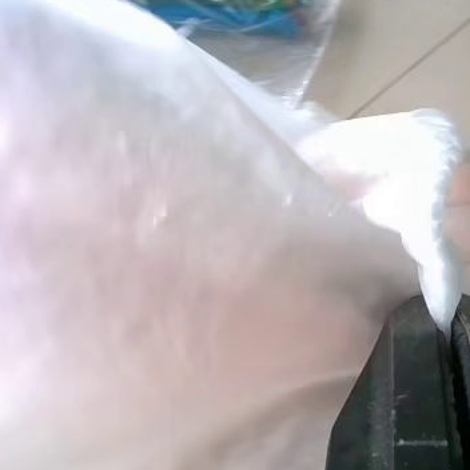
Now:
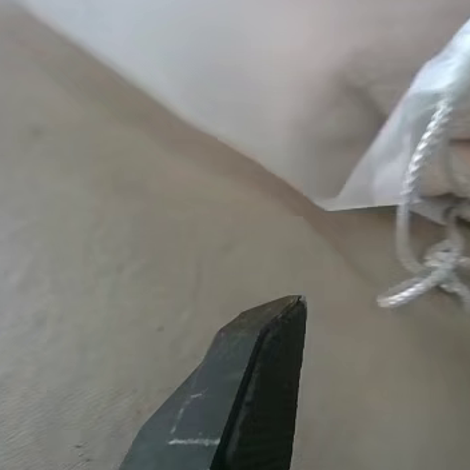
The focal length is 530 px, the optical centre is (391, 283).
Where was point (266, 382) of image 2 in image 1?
on the gripper
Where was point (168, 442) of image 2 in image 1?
on the gripper
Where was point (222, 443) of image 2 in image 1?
on the gripper
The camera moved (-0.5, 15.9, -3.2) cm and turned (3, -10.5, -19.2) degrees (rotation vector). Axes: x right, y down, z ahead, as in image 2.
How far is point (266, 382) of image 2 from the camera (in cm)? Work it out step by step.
Same point in image 1: it moves with the camera, so can't triangulate
Depth ≈ 7.3 cm
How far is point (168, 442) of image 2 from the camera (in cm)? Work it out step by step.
Same point in image 1: it moves with the camera, so can't triangulate
Depth ≈ 6.2 cm
